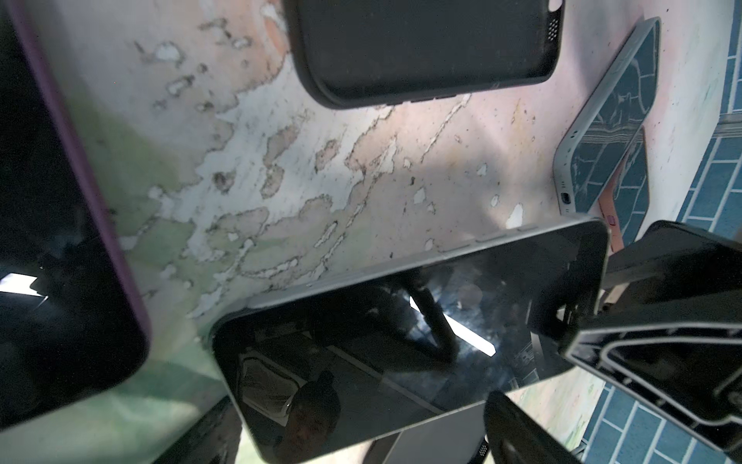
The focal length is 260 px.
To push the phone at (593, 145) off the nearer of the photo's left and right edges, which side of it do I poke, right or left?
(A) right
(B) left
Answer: B
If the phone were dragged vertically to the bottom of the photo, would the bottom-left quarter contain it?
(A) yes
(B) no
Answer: B
